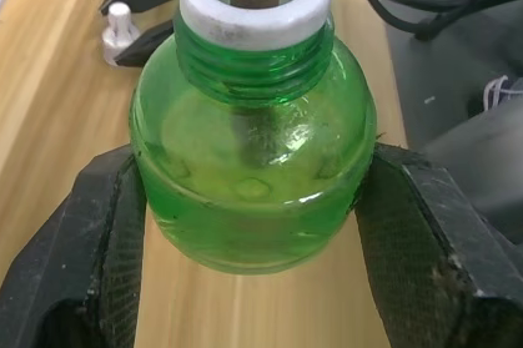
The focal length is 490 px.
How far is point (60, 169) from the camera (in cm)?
27.5
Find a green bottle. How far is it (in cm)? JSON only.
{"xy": [254, 122], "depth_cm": 7.5}
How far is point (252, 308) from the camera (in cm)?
23.0
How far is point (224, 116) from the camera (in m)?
0.076
